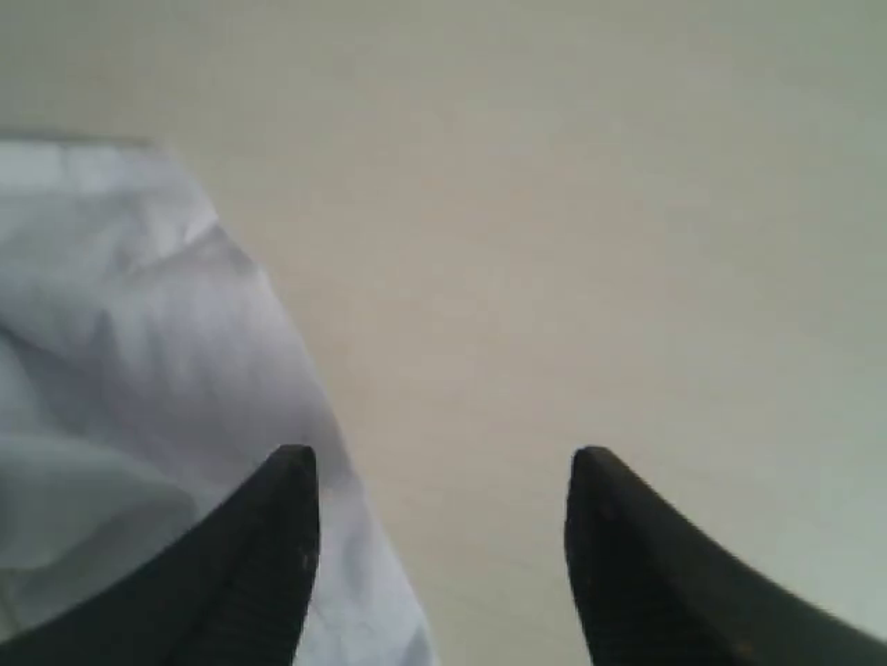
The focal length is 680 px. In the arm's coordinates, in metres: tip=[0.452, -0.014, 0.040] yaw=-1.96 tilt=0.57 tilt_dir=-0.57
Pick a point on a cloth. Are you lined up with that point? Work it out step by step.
Cloth: pixel (106, 332)
Where the gripper would land: (408, 474)
Offset right in the picture ≈ -0.075 m
Offset up in the picture ≈ 0.033 m
Picture right, in the arm's axes = (cos(yaw), sin(yaw)) = (cos(-1.96), sin(-1.96)) = (-0.379, -0.925)
Picture up, in the arm's axes = (-sin(yaw), cos(yaw)) = (0.925, -0.379)
Move = offset right × picture right + offset up × picture up = -0.075 × (-0.379, -0.925) + 0.033 × (0.925, -0.379) = (0.059, 0.057) m
Target = tip + move = (0.452, -0.014) + (0.059, 0.057) = (0.511, 0.043) m
Distance to move = √(0.059² + 0.057²) = 0.082 m
Lined up (within 0.02 m)? 0.082 ≥ 0.02, so no
